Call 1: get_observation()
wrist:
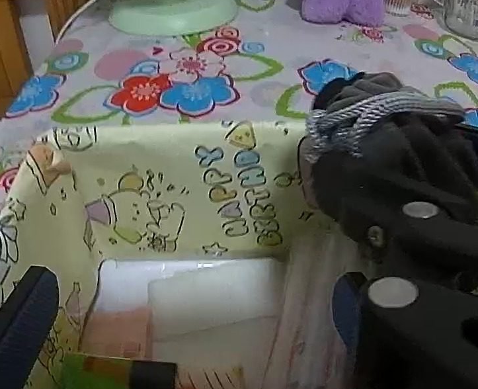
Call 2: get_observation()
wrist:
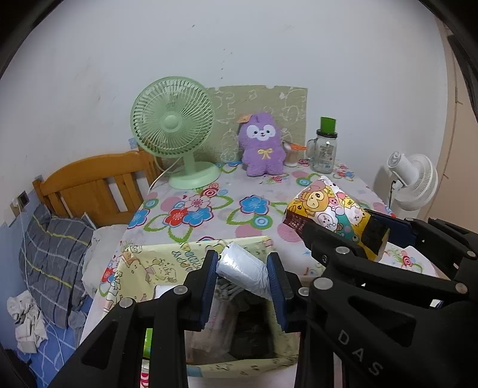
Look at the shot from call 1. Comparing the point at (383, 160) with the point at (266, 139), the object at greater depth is the point at (266, 139).
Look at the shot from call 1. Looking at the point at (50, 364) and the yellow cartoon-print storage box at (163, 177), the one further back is the yellow cartoon-print storage box at (163, 177).
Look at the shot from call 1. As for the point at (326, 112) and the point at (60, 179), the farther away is the point at (60, 179).
